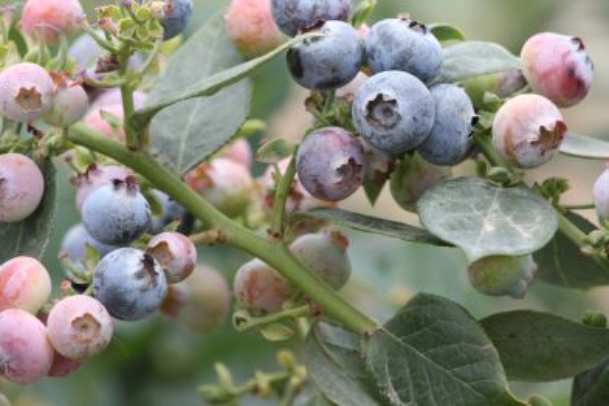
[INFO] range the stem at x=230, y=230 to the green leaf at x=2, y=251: 5 centimetres
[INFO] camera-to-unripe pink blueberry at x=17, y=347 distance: 40 centimetres
